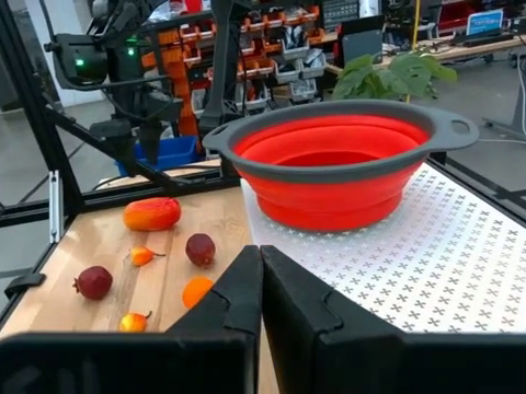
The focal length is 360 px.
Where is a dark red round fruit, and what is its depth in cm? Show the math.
Position in the image: (93, 280)
Edges: (82, 295), (107, 270)
Size in pixels = √((107 - 82)² + (295 - 270)²) = 35 px
Actual size ≈ 4.8 cm
Distance from the camera = focal length × actual size / size in pixels = 360 × 4.8 / 35 = 49.4 cm
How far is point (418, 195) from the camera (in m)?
0.36
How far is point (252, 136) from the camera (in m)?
0.40
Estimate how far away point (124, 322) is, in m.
0.43
